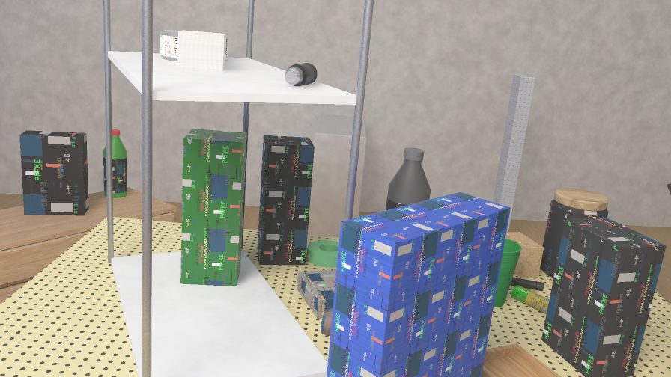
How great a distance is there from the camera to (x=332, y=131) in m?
2.81

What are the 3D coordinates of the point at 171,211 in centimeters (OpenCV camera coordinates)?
(-49.1, 6.9, 182.9)

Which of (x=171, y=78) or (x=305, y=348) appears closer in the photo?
(x=171, y=78)

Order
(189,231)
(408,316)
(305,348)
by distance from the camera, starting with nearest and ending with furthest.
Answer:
(408,316)
(305,348)
(189,231)

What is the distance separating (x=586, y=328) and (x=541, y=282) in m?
0.23

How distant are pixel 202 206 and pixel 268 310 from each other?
0.528ft

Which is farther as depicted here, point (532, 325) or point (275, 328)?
point (532, 325)

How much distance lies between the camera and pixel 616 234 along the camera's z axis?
696 mm

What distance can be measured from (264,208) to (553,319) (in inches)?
16.92

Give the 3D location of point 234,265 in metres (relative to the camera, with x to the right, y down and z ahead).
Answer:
(-0.137, 0.105, 0.830)

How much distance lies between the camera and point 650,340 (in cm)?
80.9

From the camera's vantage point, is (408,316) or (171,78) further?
(171,78)

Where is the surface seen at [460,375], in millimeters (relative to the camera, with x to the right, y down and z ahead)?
(123, 185, 602)

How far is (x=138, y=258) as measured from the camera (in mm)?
902

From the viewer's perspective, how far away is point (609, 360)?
0.70 meters

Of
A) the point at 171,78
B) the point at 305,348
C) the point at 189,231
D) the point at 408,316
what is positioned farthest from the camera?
the point at 189,231

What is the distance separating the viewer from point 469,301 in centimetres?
57.6

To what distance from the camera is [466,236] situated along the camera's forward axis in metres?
0.54

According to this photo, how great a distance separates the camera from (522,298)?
0.88m

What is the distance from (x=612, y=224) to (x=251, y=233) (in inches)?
23.08

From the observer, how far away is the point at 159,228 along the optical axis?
3.441 ft

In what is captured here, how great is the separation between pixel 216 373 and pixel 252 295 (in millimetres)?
187

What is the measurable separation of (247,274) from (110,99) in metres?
0.31
